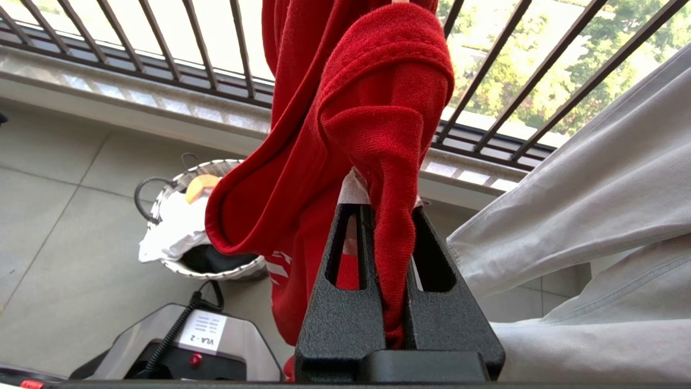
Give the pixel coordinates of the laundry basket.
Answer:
(162,195)

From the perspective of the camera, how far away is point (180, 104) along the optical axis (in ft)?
3.726

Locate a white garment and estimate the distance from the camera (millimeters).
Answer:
(173,226), 965 millimeters

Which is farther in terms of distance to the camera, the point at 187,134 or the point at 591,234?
the point at 187,134

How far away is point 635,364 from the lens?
1.074 feet

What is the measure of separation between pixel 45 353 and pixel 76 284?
21.9cm

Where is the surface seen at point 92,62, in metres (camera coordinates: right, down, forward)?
(-0.815, -0.433, 1.126)

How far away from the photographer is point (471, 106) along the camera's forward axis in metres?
0.983

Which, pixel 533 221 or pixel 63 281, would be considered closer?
pixel 533 221

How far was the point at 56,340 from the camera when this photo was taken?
1.135 m

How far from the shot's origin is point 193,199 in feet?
3.259

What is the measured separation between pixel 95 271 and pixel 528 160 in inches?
58.48

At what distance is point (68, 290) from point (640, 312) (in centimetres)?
152.0

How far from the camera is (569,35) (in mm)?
724

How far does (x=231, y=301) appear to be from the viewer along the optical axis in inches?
47.15

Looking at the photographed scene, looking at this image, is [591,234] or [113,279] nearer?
[591,234]

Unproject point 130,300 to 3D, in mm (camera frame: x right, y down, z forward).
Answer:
(-734, 353, 1198)

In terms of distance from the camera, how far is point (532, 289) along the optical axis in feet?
3.831

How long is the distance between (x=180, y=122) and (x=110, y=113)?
0.302m
